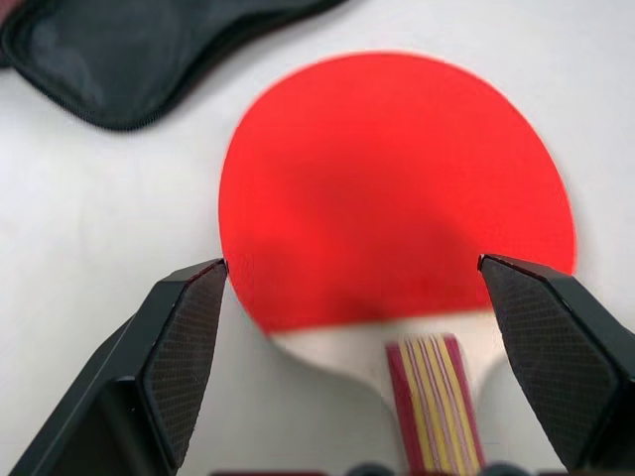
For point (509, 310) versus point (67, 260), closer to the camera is point (509, 310).
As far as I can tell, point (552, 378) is 7 cm from the camera.
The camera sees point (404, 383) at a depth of 13 cm.
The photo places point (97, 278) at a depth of 17 cm.
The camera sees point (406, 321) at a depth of 15 cm.
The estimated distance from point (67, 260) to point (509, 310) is 18 cm.
